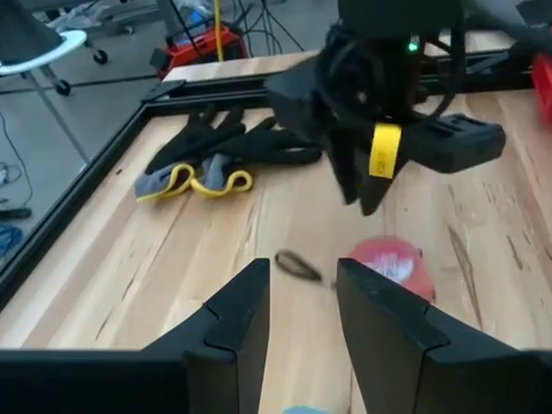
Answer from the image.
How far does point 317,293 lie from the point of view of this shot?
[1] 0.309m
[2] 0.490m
[1]
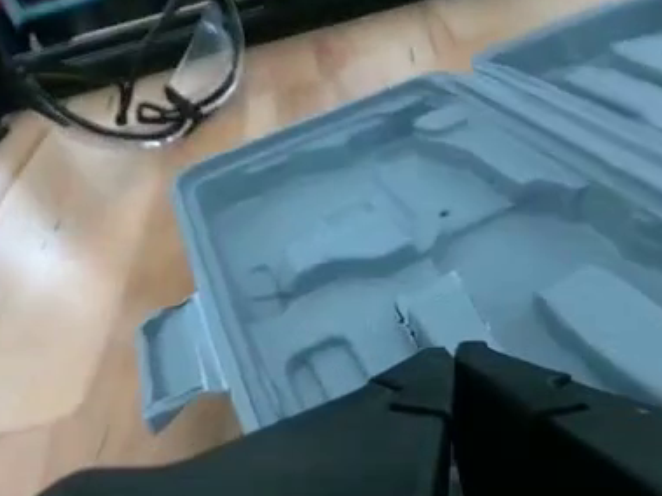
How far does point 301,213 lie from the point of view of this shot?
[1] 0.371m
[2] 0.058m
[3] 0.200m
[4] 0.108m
[3]
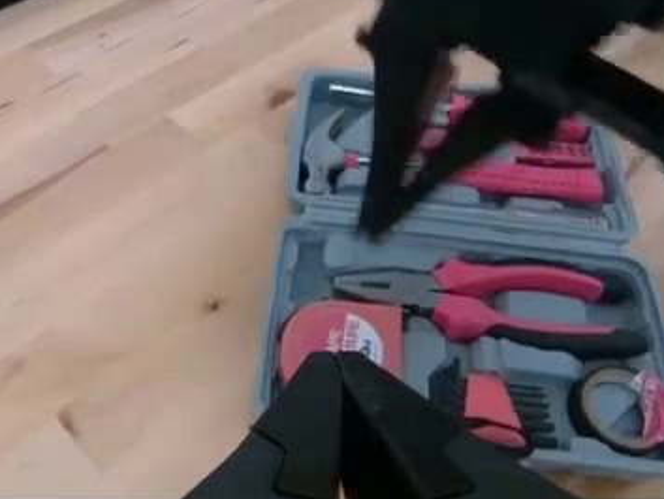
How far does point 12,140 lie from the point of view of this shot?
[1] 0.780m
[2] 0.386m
[2]
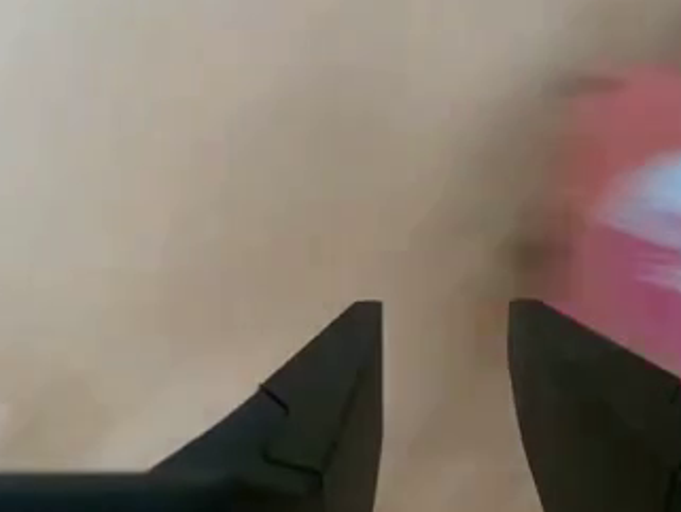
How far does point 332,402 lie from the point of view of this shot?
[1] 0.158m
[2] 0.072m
[2]
